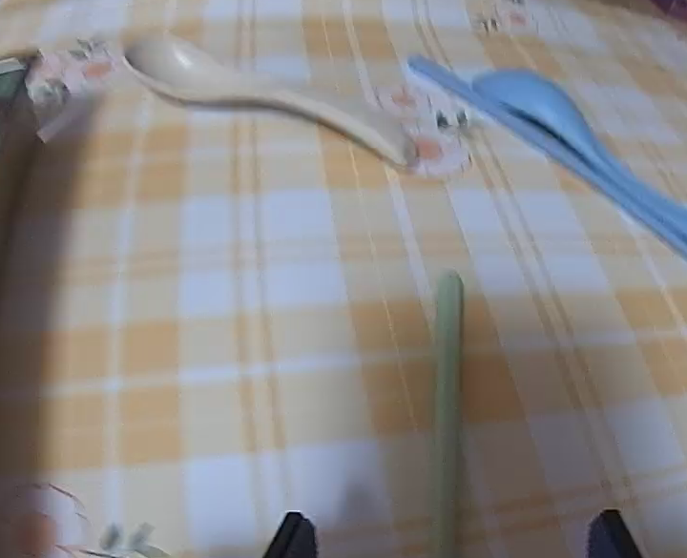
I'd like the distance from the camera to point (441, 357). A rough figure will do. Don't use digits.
Nineteen centimetres.
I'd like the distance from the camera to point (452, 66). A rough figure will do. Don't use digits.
Thirty-one centimetres.
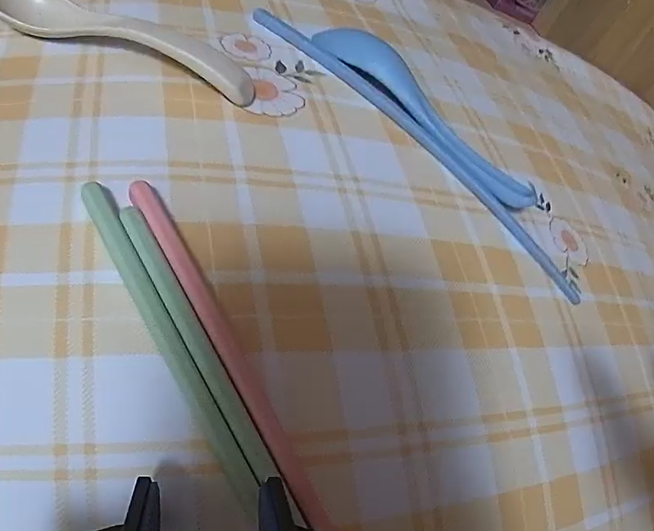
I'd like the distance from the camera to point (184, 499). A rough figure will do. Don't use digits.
Twelve centimetres.
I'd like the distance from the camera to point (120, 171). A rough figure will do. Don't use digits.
Seventeen centimetres.
